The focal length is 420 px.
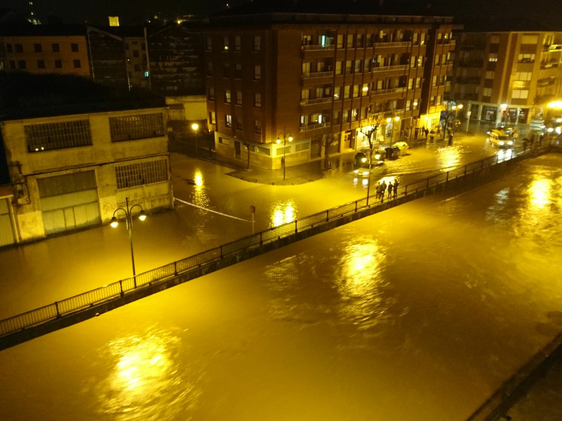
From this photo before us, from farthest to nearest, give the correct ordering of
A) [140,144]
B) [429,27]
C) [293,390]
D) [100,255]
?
[429,27] → [140,144] → [100,255] → [293,390]

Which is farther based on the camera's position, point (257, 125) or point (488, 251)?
point (257, 125)

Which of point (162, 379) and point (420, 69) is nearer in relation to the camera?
point (162, 379)

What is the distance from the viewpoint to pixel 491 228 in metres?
28.9

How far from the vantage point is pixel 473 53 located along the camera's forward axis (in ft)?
228

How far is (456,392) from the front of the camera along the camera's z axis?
584 inches

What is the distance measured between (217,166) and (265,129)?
6.02 meters

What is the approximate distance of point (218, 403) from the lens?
13868 millimetres

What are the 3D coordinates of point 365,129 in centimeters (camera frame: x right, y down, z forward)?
(950, -922, 4817)

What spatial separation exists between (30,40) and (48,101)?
40646 millimetres

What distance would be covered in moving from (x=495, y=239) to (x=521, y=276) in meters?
4.74

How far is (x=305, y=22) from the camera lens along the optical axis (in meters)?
38.4

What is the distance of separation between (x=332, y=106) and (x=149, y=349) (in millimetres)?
32848

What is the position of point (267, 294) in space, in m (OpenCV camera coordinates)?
(-0.69, 4.07, 20.25)

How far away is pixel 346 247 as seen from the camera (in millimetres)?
25390

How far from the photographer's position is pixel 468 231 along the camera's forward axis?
28.3 meters

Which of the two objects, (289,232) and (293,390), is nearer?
(293,390)

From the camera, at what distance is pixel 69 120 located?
79.0 ft

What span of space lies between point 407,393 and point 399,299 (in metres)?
6.21

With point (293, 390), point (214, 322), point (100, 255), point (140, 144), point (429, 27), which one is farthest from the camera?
point (429, 27)

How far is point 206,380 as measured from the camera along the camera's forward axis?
14.8m

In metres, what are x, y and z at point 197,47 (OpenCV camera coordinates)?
(-12.73, -24.68, 62.58)

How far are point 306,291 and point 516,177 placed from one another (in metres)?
29.6
